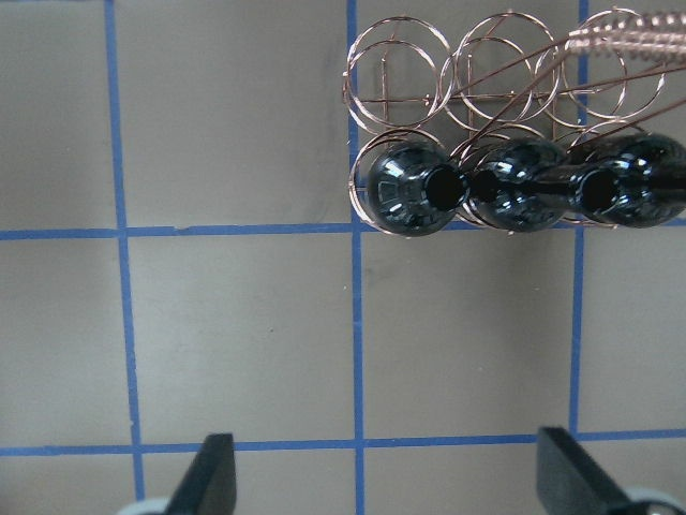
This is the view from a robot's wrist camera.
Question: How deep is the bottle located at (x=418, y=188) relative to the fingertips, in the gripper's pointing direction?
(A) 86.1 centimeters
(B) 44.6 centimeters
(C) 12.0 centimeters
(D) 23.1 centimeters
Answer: C

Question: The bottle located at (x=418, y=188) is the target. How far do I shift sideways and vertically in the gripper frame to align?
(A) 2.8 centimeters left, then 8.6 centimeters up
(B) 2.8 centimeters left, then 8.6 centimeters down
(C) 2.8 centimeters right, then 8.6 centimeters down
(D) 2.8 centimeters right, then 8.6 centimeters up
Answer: D

